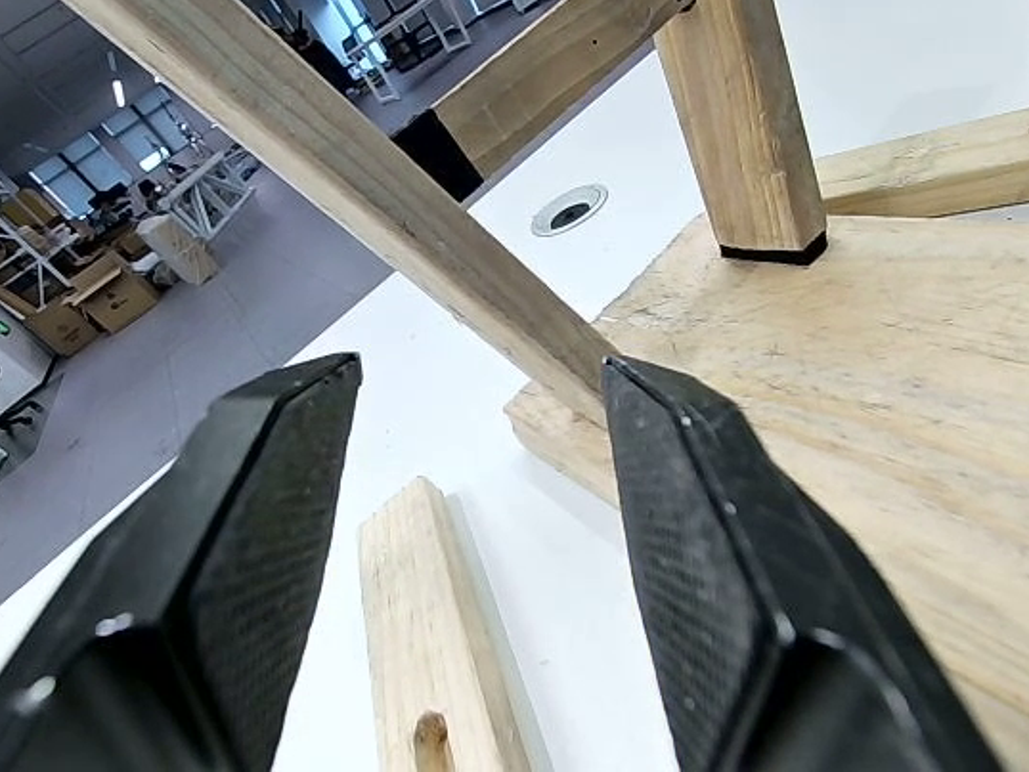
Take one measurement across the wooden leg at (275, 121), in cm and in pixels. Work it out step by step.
Actual span ~ 2.1 cm
Opposite edges: (252, 151), (314, 74)
Span in the image = sqrt((314 - 252)**2 + (151 - 74)**2) = 99 px
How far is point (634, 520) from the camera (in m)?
0.085
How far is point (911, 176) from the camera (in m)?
0.222
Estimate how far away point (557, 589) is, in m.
0.193
